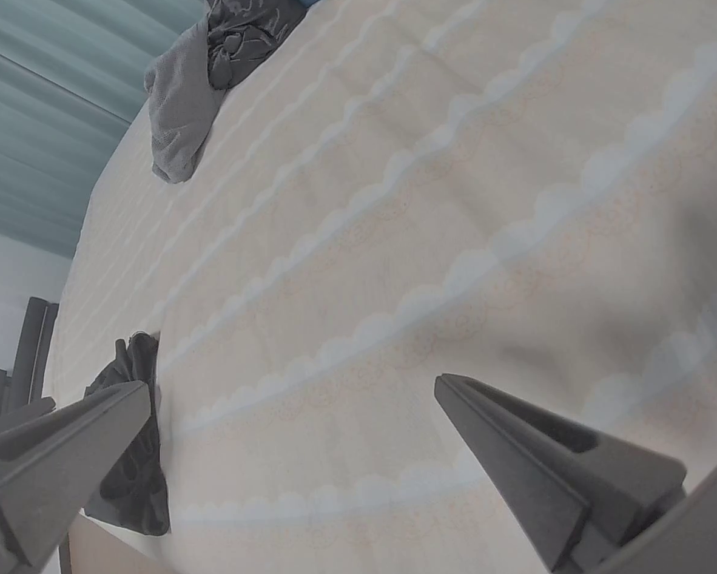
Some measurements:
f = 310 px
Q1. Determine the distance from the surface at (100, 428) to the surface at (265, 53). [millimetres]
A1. 448 millimetres

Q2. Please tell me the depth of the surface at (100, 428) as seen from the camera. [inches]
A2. 2.3 inches

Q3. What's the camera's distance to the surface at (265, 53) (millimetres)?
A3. 335 millimetres

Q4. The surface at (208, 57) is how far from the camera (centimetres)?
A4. 34.6 centimetres

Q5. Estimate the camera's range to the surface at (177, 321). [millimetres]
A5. 299 millimetres

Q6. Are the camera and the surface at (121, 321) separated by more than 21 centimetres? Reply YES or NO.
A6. YES

